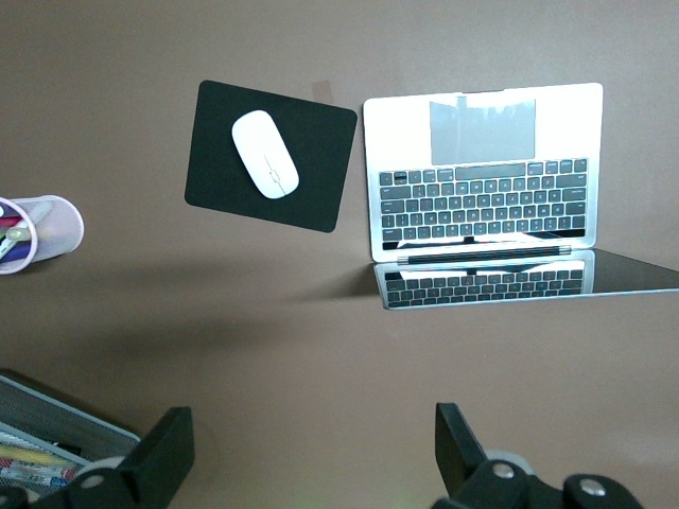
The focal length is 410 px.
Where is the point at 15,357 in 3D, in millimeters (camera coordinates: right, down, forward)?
(-480, 145, 597)

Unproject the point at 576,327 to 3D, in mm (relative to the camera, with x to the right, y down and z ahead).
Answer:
(332, 97, 580)

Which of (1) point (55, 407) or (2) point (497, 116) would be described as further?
(1) point (55, 407)

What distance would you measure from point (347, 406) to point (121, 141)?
0.482 metres

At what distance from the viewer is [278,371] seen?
59.7 centimetres

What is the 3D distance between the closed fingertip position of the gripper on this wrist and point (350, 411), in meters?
0.475

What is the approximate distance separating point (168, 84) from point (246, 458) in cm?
54.5

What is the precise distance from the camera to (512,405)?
0.604 metres

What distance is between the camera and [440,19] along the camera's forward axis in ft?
1.652

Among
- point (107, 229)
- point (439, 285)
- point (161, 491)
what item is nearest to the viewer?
point (161, 491)

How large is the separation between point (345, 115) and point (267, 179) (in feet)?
0.425

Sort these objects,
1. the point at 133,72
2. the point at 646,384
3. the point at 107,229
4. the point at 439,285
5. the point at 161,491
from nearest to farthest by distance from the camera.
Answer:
the point at 161,491 → the point at 439,285 → the point at 133,72 → the point at 107,229 → the point at 646,384

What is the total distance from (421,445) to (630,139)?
515 mm

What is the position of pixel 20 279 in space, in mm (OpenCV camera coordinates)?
(-454, 29, 574)

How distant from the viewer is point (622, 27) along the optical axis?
19.79 inches

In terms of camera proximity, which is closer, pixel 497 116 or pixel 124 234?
pixel 497 116

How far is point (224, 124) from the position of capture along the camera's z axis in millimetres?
530

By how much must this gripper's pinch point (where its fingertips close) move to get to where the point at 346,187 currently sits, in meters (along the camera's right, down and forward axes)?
(0.015, -0.157, 0.381)

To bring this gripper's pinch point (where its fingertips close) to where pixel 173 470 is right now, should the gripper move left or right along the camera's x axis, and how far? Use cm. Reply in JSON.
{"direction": "left", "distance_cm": 4.5}

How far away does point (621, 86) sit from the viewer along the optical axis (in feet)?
1.693

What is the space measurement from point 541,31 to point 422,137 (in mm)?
193

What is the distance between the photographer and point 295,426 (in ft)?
2.016

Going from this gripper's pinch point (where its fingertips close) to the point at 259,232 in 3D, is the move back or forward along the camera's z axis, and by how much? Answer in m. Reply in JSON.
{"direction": "forward", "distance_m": 0.394}

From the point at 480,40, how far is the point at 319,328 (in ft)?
1.407

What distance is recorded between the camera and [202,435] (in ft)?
2.030

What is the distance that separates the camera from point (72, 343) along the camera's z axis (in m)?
0.592
